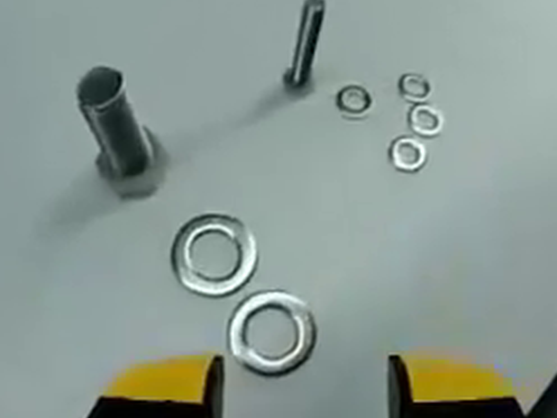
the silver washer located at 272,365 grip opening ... 3.6 cm
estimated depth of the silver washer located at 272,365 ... 17.8 cm
